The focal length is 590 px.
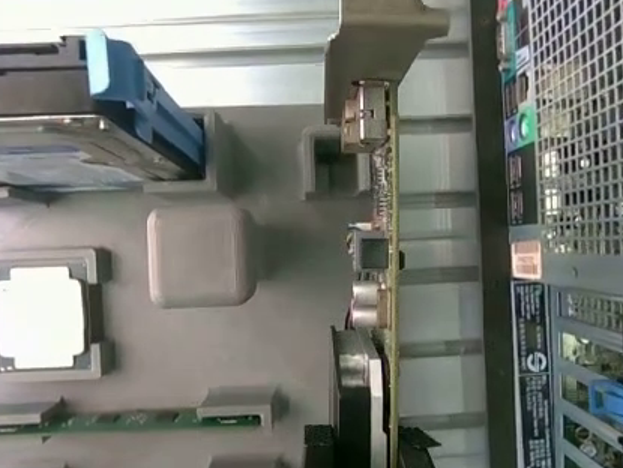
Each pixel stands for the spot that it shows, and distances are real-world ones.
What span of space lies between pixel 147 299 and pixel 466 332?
0.557 feet

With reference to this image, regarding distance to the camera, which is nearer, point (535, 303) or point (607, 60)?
point (607, 60)

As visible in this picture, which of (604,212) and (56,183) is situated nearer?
(604,212)

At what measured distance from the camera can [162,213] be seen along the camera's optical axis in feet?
0.559

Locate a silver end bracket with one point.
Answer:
(380, 23)

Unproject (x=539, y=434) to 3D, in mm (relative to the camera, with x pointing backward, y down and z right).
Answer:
(-294, 103, 118)

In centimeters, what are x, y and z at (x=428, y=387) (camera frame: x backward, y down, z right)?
(-31.4, 8.3, 6.3)

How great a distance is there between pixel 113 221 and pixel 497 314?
204 mm

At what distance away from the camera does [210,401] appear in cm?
29.5

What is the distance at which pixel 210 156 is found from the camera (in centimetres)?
27.3

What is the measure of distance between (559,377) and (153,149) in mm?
222

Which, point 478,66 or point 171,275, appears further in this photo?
point 478,66

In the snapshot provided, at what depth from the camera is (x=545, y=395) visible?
0.295 meters

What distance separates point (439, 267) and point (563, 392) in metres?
0.089

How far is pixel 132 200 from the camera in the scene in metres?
0.310

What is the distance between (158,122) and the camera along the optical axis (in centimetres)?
20.3

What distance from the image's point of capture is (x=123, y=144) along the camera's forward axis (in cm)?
19.5

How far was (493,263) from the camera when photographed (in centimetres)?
29.8
